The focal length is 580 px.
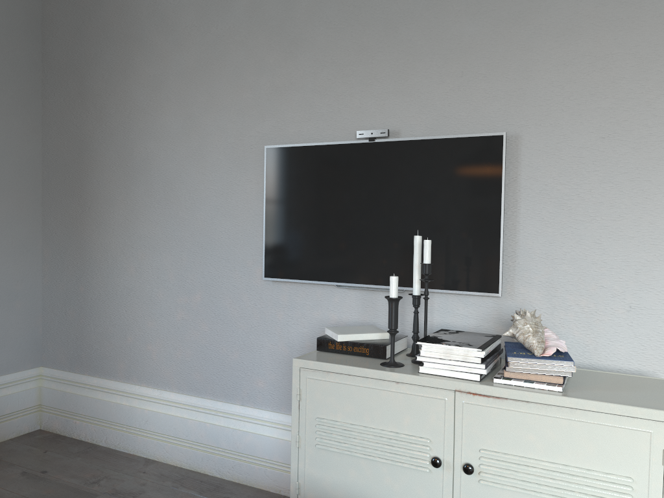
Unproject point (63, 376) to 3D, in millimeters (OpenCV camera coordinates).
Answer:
(-1533, 750, 3288)

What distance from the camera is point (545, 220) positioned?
6.87 feet

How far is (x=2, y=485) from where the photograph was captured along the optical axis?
2639 millimetres

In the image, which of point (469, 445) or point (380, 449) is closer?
point (469, 445)

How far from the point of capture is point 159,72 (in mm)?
2925

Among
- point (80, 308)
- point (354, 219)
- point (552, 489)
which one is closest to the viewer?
point (552, 489)

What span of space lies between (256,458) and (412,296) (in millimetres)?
1185

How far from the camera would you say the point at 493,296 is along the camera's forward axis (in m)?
2.18

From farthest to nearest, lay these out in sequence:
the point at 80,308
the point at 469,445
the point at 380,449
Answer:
1. the point at 80,308
2. the point at 380,449
3. the point at 469,445

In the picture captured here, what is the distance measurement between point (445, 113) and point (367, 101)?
342 mm

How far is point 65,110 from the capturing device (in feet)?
10.7

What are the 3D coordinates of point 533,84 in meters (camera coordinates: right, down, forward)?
(0.74, -0.59, 2.10)

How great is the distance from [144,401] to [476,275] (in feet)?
6.14

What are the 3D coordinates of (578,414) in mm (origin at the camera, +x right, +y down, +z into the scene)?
(674, 462, 1576)

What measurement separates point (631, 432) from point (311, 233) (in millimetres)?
1426

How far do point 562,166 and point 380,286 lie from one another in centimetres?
82

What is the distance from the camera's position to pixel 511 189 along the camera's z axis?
2146 mm

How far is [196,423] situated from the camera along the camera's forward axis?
9.24 ft

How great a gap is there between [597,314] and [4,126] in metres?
3.09

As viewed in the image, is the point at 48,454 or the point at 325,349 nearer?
the point at 325,349

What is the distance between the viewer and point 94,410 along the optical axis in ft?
10.3

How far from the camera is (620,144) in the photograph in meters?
1.98

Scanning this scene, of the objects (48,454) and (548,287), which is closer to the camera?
(548,287)
